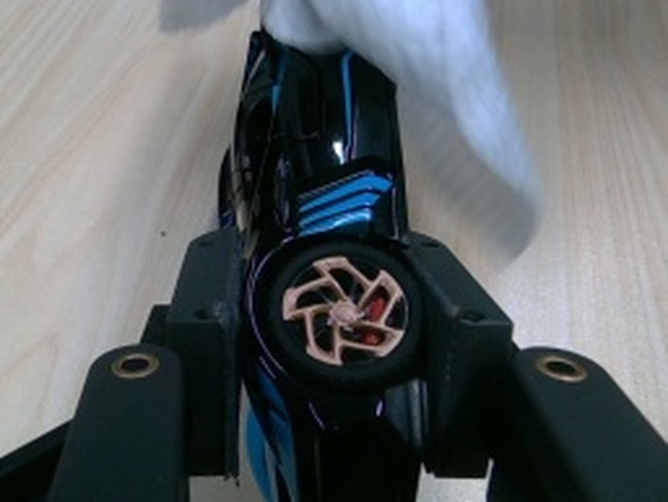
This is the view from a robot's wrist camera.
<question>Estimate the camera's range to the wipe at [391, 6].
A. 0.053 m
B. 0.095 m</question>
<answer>B</answer>
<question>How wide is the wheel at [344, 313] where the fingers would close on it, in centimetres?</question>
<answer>2.2 cm</answer>
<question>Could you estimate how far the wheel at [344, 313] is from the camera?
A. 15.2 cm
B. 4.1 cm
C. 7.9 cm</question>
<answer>C</answer>
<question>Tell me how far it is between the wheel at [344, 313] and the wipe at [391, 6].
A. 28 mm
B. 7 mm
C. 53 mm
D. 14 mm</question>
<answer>C</answer>
